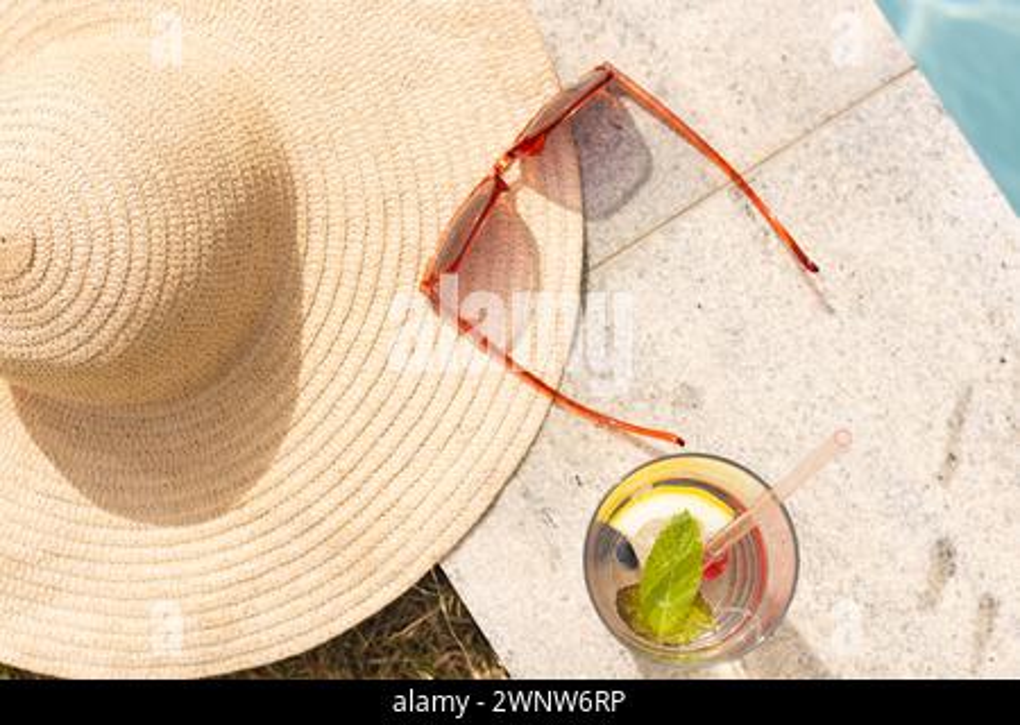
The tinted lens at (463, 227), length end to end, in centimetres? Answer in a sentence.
A ruler laid along the tinted lens at (463, 227) would read about 5.0 centimetres.

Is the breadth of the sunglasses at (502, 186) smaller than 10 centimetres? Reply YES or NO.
NO.

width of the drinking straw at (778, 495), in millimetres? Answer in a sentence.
The drinking straw at (778, 495) is roughly 7 millimetres across.

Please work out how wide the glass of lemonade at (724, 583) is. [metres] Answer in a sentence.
For the glass of lemonade at (724, 583), the width is 0.090 metres.

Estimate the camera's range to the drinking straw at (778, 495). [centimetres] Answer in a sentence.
The drinking straw at (778, 495) lies at roughly 68.6 centimetres from the camera.

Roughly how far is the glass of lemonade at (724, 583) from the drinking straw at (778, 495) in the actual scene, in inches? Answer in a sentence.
A straight line from the glass of lemonade at (724, 583) to the drinking straw at (778, 495) would be 1.9 inches long.

